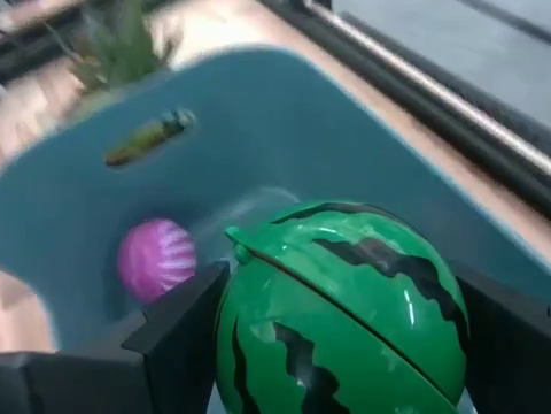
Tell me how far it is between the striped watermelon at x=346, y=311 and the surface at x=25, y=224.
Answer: They're about 19.6 cm apart.
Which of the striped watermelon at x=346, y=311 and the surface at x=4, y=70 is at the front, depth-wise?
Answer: The nearer one is the striped watermelon at x=346, y=311.
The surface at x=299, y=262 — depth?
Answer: Estimated at 7.2 cm.
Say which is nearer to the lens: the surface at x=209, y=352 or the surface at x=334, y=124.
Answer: The surface at x=209, y=352 is the nearer one.
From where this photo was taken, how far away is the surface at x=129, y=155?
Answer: Roughly 22.6 cm.
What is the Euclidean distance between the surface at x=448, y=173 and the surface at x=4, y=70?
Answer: Approximately 47.9 cm.
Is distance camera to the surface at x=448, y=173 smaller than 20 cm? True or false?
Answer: false
